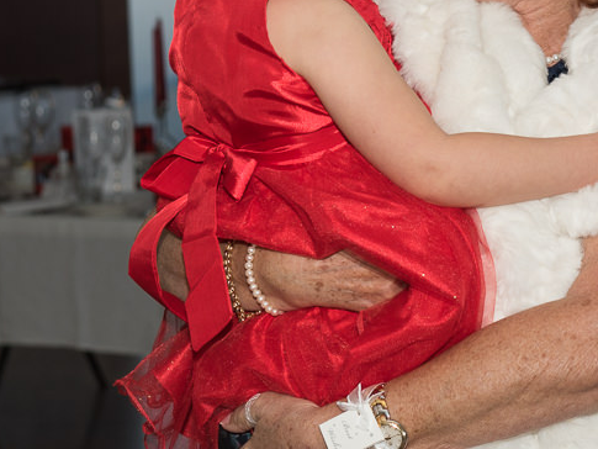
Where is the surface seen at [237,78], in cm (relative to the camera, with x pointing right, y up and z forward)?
(-7, 16, 152)

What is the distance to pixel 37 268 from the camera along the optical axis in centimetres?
434

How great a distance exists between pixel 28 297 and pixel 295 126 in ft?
9.88

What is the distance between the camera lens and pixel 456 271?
1.44 m

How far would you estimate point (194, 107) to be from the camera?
1666 mm

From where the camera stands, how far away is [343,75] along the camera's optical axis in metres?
1.46

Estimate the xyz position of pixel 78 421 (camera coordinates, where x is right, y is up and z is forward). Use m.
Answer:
(-0.85, -0.76, 5.51)

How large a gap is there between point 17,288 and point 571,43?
3.11 metres

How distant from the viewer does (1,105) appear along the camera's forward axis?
6.60 meters

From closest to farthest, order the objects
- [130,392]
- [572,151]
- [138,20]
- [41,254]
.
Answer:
[572,151], [130,392], [41,254], [138,20]

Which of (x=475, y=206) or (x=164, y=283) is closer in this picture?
(x=475, y=206)

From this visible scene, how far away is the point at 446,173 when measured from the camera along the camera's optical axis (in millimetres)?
1418

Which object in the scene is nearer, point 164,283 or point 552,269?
point 552,269

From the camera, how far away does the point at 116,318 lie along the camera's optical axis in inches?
167

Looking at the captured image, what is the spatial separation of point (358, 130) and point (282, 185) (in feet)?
0.42

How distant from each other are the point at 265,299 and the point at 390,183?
0.67 ft

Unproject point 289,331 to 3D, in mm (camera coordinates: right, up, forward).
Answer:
(-10, -117, 1527)

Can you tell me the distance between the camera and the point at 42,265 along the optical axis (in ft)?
14.2

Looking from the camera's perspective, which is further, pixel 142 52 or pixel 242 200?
pixel 142 52

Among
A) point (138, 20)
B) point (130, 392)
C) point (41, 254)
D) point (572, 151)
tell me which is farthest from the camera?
point (138, 20)

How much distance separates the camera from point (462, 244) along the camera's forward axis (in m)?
1.47

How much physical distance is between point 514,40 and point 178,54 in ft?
1.31

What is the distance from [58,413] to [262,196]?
420 centimetres
